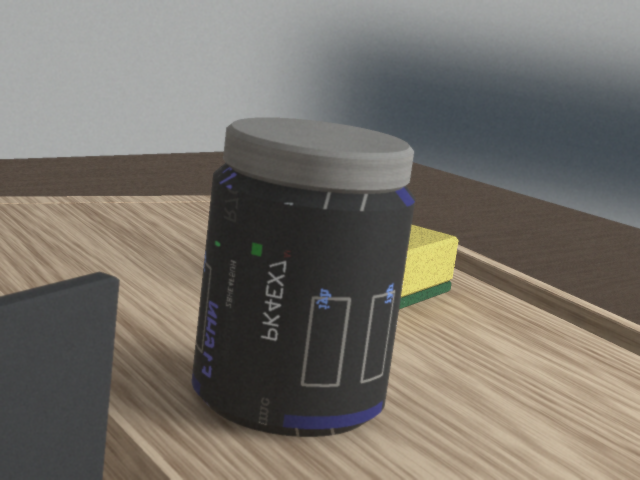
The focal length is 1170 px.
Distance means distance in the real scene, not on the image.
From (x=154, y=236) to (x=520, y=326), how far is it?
0.225m

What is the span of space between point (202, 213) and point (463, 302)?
0.206 metres

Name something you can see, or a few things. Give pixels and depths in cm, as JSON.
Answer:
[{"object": "jar", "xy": [303, 275], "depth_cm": 41.6}]

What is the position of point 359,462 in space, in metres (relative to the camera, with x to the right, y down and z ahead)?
(0.014, 0.081, 0.423)

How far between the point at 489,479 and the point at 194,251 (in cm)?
29.4

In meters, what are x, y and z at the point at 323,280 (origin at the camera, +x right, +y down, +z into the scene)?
(0.001, 0.014, 0.417)

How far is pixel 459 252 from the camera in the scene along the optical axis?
0.833 meters

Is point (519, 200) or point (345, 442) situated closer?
point (345, 442)

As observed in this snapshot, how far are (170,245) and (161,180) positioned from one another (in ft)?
15.547

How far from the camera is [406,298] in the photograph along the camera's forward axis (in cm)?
61.4

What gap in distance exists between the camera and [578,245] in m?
5.138

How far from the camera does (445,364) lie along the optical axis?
53.8 centimetres

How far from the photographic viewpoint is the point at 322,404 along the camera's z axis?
1.412 ft

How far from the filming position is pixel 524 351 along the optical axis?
57.1 centimetres

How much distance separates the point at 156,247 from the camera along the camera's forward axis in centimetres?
67.1

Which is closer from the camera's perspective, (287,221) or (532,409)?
(287,221)

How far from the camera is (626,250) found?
516.1 cm

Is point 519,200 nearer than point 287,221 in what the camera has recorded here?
No
